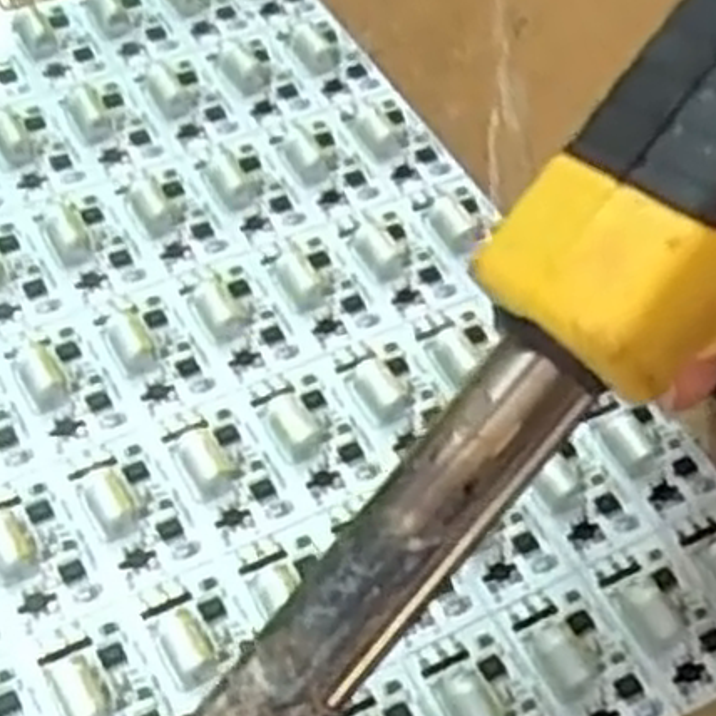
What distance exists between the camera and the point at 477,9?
37.5 cm

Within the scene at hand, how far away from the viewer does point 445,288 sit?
0.998 ft

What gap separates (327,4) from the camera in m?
0.364

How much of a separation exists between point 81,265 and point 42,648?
0.098 metres

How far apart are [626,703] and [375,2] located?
222mm

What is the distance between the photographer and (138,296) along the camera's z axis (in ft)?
0.931

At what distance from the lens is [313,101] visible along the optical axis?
335 mm

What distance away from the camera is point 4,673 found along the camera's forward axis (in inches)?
8.85

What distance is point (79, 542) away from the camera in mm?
244

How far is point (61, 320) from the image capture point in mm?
276

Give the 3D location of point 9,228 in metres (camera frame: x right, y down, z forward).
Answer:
(-0.087, -0.032, 0.289)

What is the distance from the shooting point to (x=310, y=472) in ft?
0.872

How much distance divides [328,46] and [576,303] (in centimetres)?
19.5

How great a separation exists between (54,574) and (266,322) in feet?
0.270

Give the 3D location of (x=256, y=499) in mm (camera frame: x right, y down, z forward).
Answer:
(-22, 31, 258)

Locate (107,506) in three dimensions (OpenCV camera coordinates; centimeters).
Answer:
(-5.2, 3.1, 24.1)

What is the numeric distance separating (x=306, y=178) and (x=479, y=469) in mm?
155
